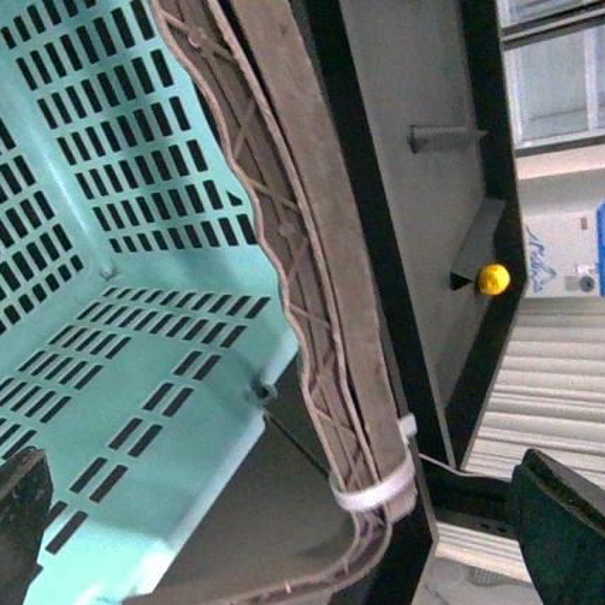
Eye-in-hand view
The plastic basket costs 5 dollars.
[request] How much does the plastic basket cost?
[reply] 5 dollars
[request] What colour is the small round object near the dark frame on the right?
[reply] The small round object is yellow.
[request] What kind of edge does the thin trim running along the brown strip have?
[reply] The trim has a wavy edge.
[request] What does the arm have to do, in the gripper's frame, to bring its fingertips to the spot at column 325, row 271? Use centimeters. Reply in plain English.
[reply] The move is 2 centimeters right, 2 centimeters up and 5 centimeters forward.
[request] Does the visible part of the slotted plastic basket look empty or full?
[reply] The visible part of the basket looks empty.
